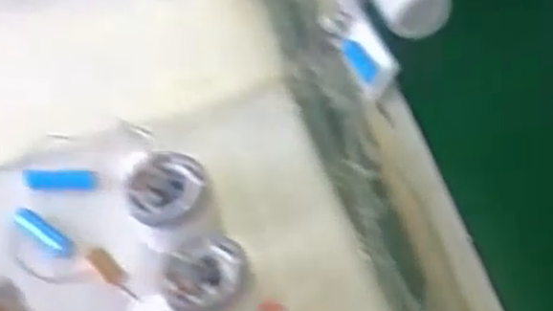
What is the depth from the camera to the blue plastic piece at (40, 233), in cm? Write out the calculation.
Opposite edges: (15, 211), (72, 256)
Real size across the line of sight ~ 5.2 cm
Apparent size = sqrt((72 - 15)**2 + (256 - 211)**2) = 73 px
Focal length ~ 760 px
Depth = focal length * real size / apparent size = 760 * 5.2 / 73 = 54.1 cm
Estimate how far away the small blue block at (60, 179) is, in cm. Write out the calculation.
Opposite edges: (24, 179), (98, 180)
Real size across the line of sight ~ 5.7 cm
Apparent size = sqrt((98 - 24)**2 + (180 - 179)**2) = 74 px
Depth = focal length * real size / apparent size = 760 * 5.7 / 74 = 58.5 cm
